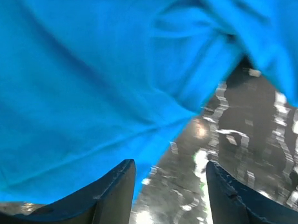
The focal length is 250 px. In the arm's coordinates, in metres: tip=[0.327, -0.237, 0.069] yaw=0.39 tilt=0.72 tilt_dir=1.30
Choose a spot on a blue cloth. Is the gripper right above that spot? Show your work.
Blue cloth: at (83, 76)
Where the gripper would land: (140, 144)
Error right in the image ≈ -0.038 m
Error up in the image ≈ 0.051 m
Image right, in the arm's axes = (cos(yaw), sin(yaw)) = (cos(0.39), sin(0.39)) = (0.925, 0.380)
Image up, in the arm's axes = (-sin(yaw), cos(yaw)) = (-0.380, 0.925)
Move = error right * image right + error up * image up = -0.038 * (0.925, 0.380) + 0.051 * (-0.380, 0.925) = (-0.055, 0.033) m
Goal = tip + move = (0.327, -0.237) + (-0.055, 0.033) = (0.272, -0.204) m
Distance to move = sqrt((-0.055)^2 + 0.033^2) = 0.064 m
Lined up (within 0.02 m)? 0.064 >= 0.02, so no
